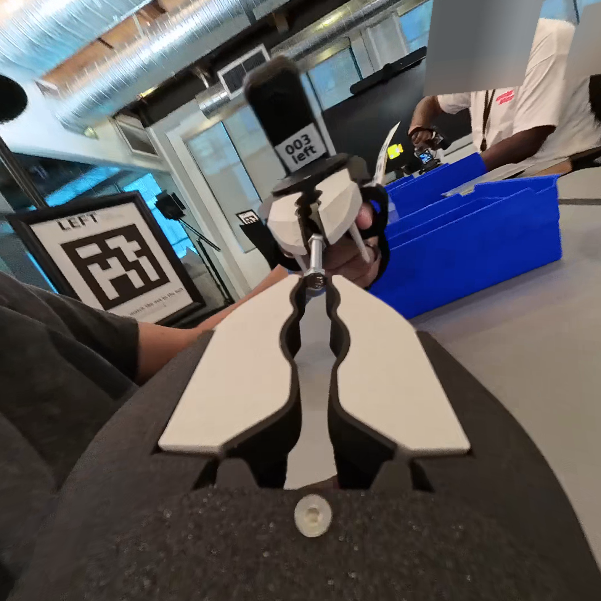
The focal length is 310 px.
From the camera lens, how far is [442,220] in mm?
544

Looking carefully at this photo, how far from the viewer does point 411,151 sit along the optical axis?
11.824 feet

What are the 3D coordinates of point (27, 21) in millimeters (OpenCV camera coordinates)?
(-1890, -1936, 2277)

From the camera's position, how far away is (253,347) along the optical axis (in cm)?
8.9

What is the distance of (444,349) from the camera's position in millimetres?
85

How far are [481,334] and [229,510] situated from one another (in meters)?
0.33

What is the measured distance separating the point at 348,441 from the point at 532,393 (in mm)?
218

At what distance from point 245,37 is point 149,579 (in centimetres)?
535.7

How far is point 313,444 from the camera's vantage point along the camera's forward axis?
0.28 meters

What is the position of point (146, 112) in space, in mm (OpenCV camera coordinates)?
(-2201, -2701, 4600)

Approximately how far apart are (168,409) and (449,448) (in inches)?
2.44

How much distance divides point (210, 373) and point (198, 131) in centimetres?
569.5

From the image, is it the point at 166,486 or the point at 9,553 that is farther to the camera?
the point at 9,553

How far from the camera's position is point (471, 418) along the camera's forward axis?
0.07 metres

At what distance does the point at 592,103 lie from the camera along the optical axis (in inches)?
40.86

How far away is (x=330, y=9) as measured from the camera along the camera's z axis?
4049 mm

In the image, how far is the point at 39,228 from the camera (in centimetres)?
60.1

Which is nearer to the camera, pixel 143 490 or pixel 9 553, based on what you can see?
pixel 143 490

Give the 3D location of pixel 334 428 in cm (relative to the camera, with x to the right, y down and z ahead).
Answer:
(0.8, 3.1, 7.3)

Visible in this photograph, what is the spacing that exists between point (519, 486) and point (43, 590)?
0.257ft
